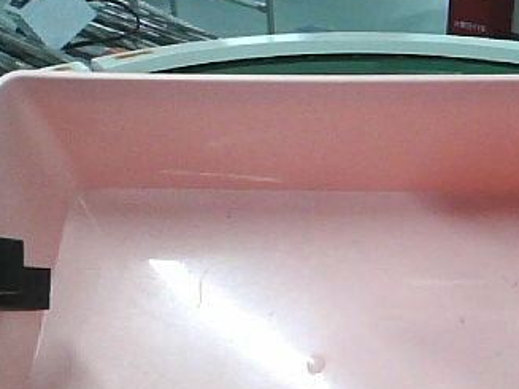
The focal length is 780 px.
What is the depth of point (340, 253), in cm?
45.6
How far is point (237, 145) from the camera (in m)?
0.437
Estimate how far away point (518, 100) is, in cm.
41.0
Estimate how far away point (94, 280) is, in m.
0.442
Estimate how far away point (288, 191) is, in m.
0.473
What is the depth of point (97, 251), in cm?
45.0
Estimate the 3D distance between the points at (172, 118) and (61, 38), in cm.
174.1
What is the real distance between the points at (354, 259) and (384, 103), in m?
0.096
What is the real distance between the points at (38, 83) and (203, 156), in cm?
9.4
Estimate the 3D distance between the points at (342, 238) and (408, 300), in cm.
5.6
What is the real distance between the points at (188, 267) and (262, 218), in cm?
5.2
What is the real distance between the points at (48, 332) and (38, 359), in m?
0.016
